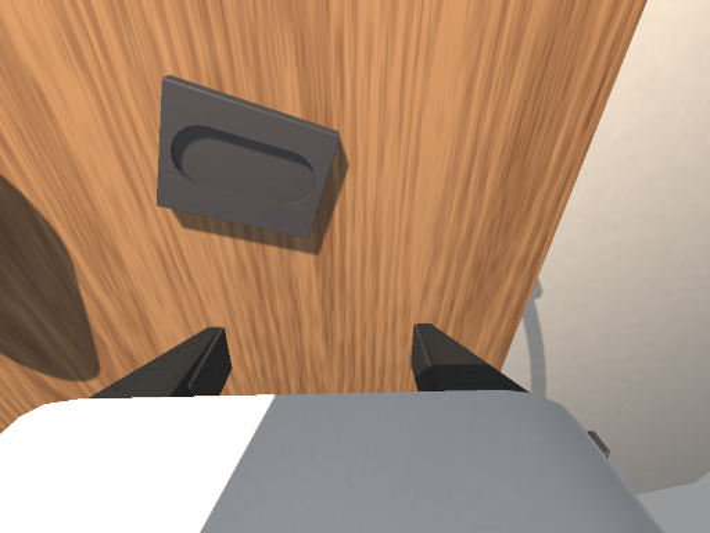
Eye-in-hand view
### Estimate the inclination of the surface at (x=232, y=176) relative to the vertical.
90 deg

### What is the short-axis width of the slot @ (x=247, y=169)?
4 centimeters

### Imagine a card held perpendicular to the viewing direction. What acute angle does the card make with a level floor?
36 deg

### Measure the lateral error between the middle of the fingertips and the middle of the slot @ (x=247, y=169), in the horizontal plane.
4 centimeters

